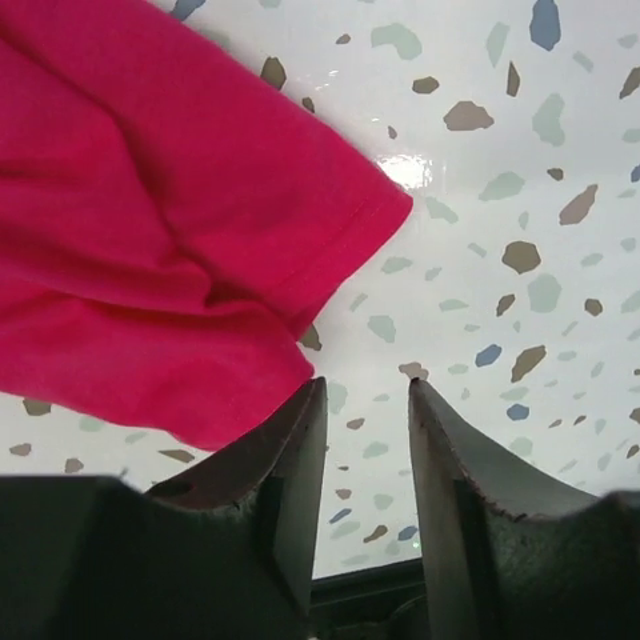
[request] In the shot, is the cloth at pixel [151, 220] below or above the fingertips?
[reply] The cloth at pixel [151, 220] appears above the fingertips in the shot.
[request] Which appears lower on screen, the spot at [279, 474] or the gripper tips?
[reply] In the photo, the spot at [279, 474] appears lower than the gripper tips.
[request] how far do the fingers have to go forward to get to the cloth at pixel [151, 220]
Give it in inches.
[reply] Something like 2.9in.
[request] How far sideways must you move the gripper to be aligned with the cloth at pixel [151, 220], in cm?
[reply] Roughly 8.0cm to the left.
